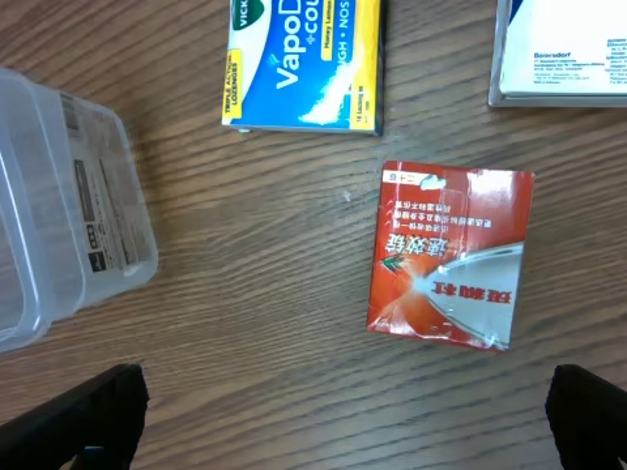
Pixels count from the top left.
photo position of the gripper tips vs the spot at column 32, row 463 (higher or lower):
Higher.
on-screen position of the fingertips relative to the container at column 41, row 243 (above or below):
Below.
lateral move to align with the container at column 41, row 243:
0.121 metres to the left.
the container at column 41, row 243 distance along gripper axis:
0.079 metres.
